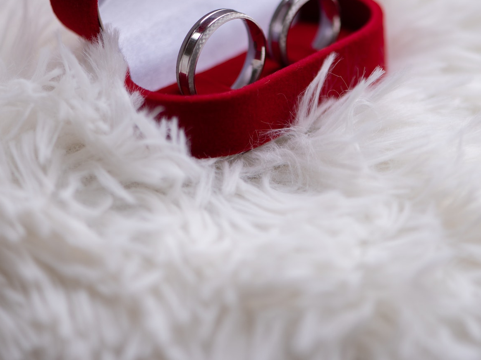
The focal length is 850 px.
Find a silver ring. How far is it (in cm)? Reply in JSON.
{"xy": [203, 36], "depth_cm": 20.2}
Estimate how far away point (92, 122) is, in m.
0.192
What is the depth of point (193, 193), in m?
0.193
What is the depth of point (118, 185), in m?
0.188
